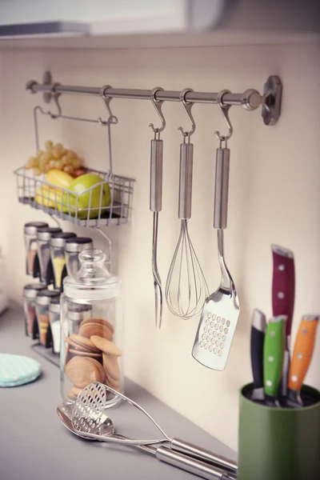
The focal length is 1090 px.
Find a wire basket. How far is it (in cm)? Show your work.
Position in the image: (78, 202)
Edge pixels: (18, 191), (130, 204)
Span in pixels = sqrt((130 - 18)^2 + (204 - 191)^2) = 113 px
Real span ≈ 17.6 cm
Depth = focal length * real span / span in pixels = 1090 * 17.6 / 113 = 169.8 cm
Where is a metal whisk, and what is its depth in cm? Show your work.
Position in the image: (184, 255)
Edge pixels: (186, 89), (186, 319)
Span in pixels = 319 - 89 = 230 px
Real span ≈ 32.9 cm
Depth = focal length * real span / span in pixels = 1090 * 32.9 / 230 = 155.9 cm
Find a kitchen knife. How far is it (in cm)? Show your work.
Position in the image: (284, 299)
Edge pixels: (281, 246), (286, 394)
Span in pixels = sqrt((286 - 281)^2 + (394 - 246)^2) = 148 px
Real span ≈ 16.8 cm
Depth = focal length * real span / span in pixels = 1090 * 16.8 / 148 = 123.7 cm
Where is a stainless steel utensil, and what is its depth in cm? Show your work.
Position in the image: (226, 294)
Edge pixels: (214, 368), (226, 109)
Span in pixels = sqrt((226 - 214)^2 + (368 - 109)^2) = 259 px
Real span ≈ 34.4 cm
Depth = focal length * real span / span in pixels = 1090 * 34.4 / 259 = 144.8 cm
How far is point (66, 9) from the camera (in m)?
1.291
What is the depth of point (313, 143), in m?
1.330
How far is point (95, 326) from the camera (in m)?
1.620
